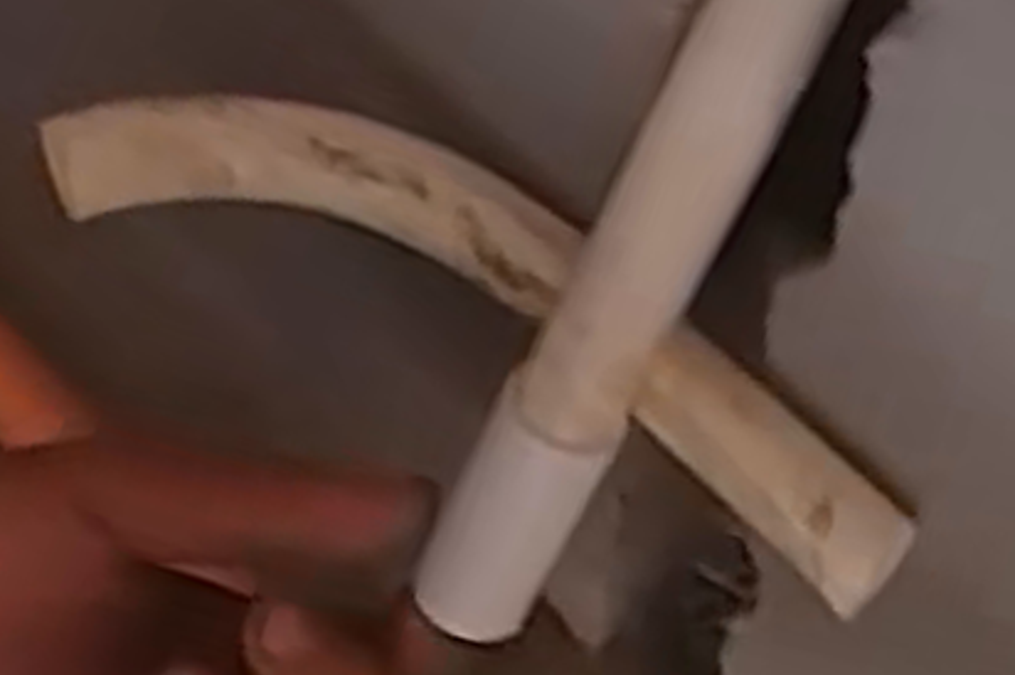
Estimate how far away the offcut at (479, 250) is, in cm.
35.1
